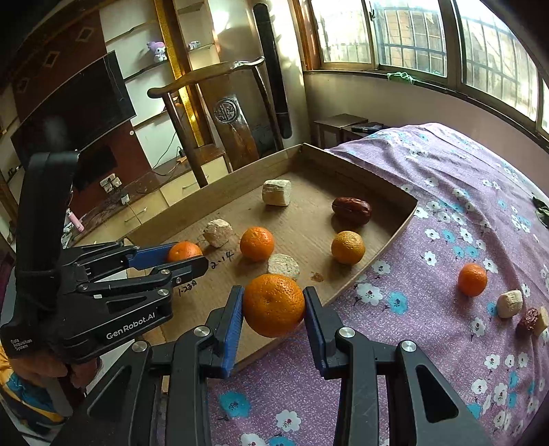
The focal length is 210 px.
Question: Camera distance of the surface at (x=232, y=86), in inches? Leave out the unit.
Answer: 25.0

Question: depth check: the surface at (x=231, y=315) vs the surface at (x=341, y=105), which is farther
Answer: surface at (x=341, y=105)

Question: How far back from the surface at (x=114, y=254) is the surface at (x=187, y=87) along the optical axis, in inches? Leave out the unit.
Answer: 49.4

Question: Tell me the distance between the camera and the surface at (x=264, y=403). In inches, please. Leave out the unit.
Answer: 5.1

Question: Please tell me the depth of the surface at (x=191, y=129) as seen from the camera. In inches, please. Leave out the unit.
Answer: 66.1

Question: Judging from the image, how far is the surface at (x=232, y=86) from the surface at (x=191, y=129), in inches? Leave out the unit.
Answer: 50.4

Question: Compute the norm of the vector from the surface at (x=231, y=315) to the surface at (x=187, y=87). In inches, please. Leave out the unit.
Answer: 79.1

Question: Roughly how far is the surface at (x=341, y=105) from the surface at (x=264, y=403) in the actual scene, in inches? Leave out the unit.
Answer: 75.8

